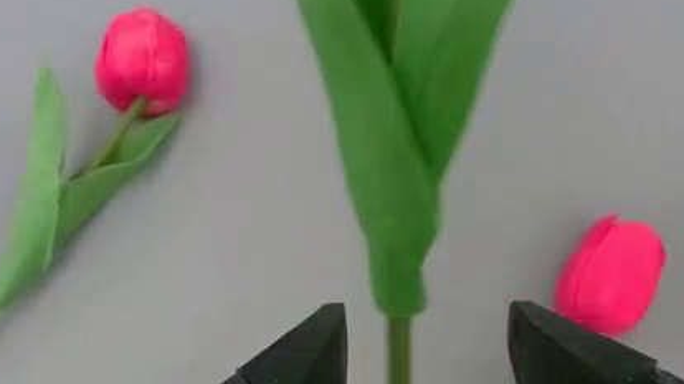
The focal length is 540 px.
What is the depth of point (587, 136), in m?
0.236
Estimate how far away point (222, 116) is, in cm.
23.5
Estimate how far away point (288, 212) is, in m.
0.226
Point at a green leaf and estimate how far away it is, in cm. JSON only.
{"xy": [93, 189], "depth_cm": 21.8}
